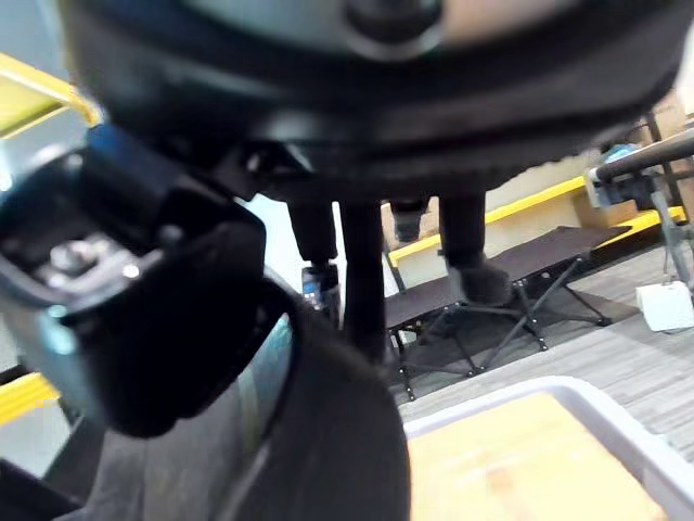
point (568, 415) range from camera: 317 millimeters
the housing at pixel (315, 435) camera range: 69 millimeters
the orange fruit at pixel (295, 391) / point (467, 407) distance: No orange fruit in this image
